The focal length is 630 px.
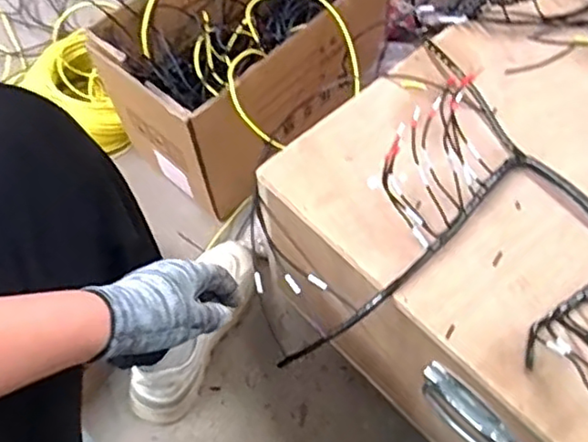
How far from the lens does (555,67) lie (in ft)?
2.329

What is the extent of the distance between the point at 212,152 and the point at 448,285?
1.468 ft

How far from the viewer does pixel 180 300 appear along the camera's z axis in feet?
1.561

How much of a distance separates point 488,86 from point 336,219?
23.3cm

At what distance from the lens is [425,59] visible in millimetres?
721

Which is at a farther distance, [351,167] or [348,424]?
[348,424]

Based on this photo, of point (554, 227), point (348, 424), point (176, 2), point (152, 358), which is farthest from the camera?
point (176, 2)

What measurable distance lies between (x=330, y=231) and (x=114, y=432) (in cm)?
40.5

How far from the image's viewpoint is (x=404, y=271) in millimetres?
579

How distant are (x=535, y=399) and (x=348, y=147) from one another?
0.307 metres

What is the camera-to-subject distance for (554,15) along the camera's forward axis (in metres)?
0.736

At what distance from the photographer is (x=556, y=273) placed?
0.575 metres

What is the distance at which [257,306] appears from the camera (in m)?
0.880

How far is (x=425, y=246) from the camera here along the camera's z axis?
58.1 centimetres

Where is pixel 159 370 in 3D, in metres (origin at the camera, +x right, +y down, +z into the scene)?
(-0.159, 0.177, 0.762)

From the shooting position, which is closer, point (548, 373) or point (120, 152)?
point (548, 373)

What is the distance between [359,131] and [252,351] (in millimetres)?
348

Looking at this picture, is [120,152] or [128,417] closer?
[128,417]

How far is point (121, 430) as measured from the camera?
31.64 inches

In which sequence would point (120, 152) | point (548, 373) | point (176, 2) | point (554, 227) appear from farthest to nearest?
point (120, 152) > point (176, 2) > point (554, 227) > point (548, 373)

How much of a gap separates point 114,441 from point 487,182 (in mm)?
546

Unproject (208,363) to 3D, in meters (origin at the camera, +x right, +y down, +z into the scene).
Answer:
(-0.114, 0.190, 0.856)

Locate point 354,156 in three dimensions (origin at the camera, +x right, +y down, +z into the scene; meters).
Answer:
(0.063, -0.067, 0.660)
